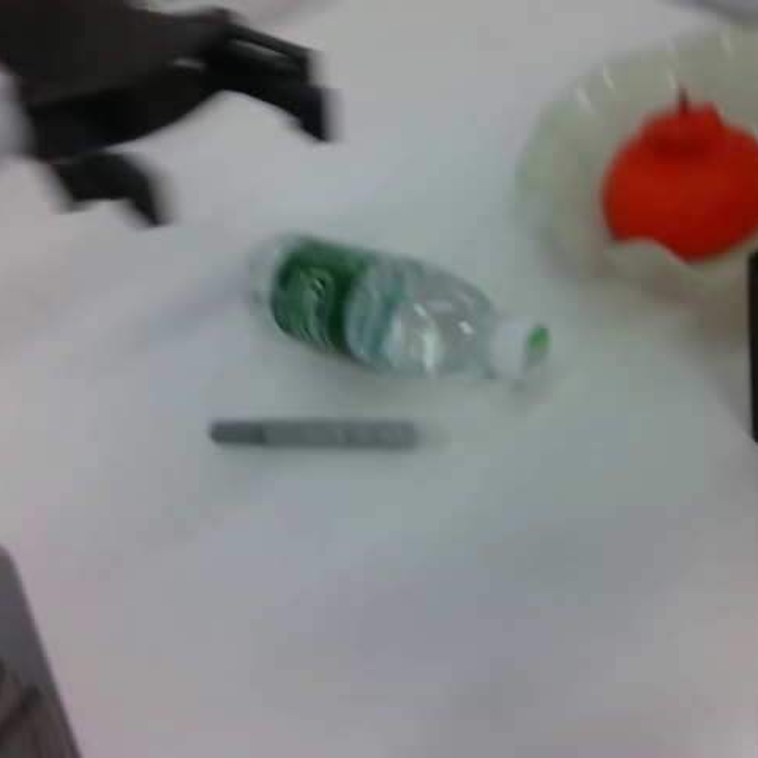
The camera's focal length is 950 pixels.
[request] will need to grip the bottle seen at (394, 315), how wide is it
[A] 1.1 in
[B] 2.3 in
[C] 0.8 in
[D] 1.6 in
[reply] B
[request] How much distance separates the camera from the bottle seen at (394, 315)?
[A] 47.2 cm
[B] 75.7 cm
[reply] A
